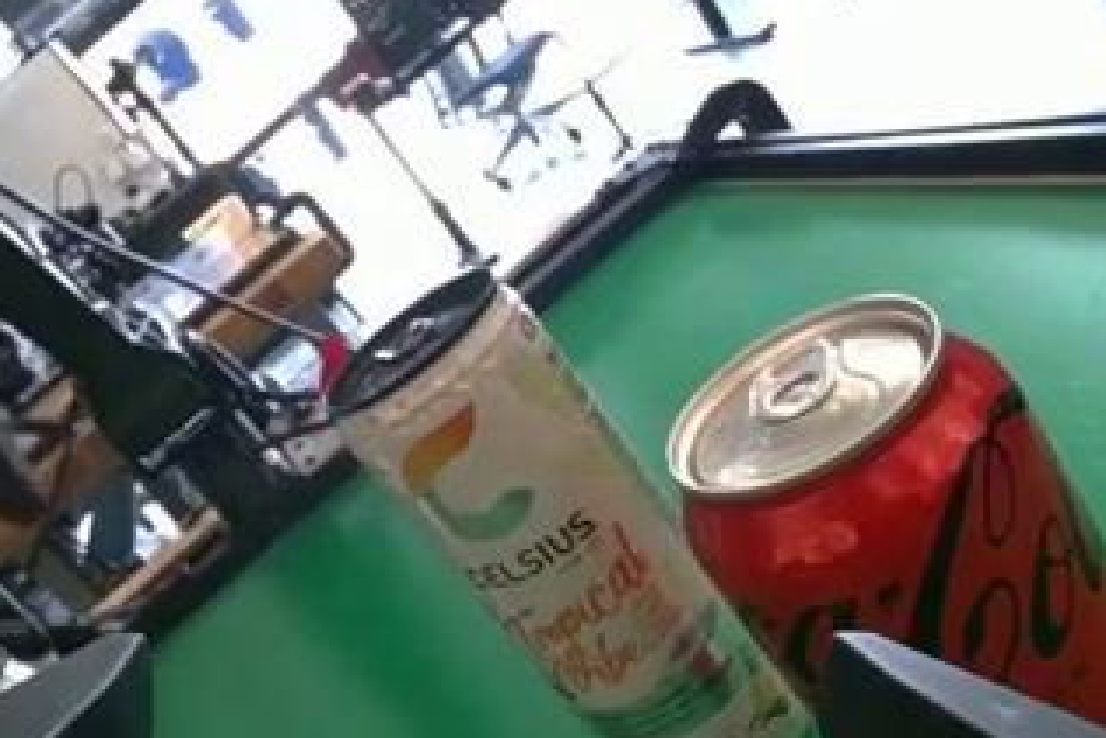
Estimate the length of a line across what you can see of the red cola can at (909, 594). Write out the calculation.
Actual span ≈ 5.8 cm
Opposite edges: (781, 665), (1078, 502)
Span in the image = sqrt((1078 - 781)^2 + (665 - 502)^2) = 339 px
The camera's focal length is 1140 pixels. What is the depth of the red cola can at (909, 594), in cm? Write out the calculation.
Distance = focal length * actual span / span in the image = 1140 * 5.8 / 339 = 19.5 cm
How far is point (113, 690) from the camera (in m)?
0.095
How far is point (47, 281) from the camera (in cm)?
62.8
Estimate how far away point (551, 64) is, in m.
3.663
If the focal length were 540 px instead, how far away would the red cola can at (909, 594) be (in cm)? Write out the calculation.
Distance = focal length * actual span / span in the image = 540 * 5.8 / 339 = 9.2 cm
